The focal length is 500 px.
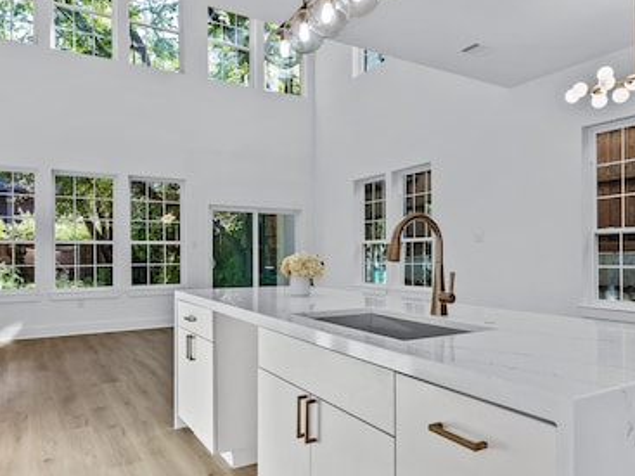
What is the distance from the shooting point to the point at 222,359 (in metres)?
2.48

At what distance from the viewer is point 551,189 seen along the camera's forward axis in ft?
15.4

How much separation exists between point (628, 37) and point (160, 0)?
628cm

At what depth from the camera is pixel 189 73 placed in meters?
7.66

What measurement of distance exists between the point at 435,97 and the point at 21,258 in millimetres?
5560

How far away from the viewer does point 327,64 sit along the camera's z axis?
27.0 feet

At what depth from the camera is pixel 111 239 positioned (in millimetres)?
7076

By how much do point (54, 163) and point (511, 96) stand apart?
5649mm

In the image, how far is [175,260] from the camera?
296 inches

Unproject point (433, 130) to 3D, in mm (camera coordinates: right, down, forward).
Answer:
(1434, -1307, 6089)

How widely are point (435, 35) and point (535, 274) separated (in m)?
2.50

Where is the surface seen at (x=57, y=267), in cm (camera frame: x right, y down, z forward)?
(-337, 39, 676)

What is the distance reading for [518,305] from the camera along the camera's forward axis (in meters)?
5.02

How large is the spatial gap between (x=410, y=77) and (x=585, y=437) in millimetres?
6191

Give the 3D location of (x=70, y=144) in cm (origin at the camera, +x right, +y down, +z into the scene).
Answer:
(-322, -122, 681)

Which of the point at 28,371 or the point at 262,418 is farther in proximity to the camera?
the point at 28,371

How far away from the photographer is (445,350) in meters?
1.14

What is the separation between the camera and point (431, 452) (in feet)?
3.40

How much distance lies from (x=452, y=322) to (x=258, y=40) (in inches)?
303

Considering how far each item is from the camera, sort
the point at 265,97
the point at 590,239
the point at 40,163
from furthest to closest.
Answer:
the point at 265,97
the point at 40,163
the point at 590,239

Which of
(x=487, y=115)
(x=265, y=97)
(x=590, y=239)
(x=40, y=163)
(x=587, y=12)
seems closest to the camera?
(x=587, y=12)

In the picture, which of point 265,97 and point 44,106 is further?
point 265,97

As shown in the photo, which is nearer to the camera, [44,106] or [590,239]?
[590,239]
